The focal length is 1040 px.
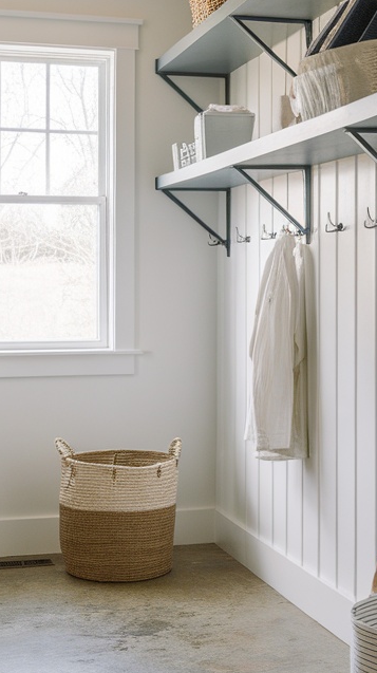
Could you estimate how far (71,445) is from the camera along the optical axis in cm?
440

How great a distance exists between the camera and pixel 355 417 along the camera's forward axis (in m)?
3.13

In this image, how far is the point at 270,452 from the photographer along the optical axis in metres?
3.45

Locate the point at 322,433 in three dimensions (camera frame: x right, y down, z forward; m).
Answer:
(0.43, 0.31, 3.38)

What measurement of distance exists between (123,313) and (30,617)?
1397 mm

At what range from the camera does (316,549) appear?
11.4ft

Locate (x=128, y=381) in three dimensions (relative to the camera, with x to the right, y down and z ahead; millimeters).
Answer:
(-256, 191, 4461)

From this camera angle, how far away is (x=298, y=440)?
3.45m

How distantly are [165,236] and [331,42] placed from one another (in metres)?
1.84

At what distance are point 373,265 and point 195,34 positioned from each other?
49.9 inches

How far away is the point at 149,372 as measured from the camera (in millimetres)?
4485

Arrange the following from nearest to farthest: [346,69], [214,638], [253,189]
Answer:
[346,69], [214,638], [253,189]

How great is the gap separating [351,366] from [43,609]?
54.0 inches

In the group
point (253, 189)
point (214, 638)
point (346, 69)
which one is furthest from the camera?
point (253, 189)

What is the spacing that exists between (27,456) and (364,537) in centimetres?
172

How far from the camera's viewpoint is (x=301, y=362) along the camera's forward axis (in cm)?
345

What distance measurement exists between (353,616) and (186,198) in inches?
101

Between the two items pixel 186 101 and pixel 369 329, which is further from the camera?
pixel 186 101

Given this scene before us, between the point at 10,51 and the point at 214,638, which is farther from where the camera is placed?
the point at 10,51

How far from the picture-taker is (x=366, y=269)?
9.92 ft

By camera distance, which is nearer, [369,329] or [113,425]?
[369,329]

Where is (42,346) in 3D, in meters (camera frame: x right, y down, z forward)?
(-0.61, 0.04, 4.39)

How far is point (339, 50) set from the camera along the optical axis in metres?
2.62
